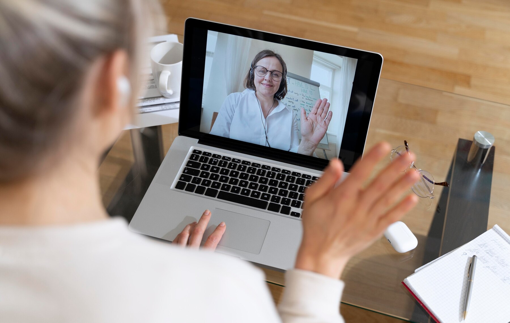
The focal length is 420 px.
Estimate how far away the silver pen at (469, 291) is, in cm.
86.0
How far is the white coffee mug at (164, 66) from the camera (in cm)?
120.1
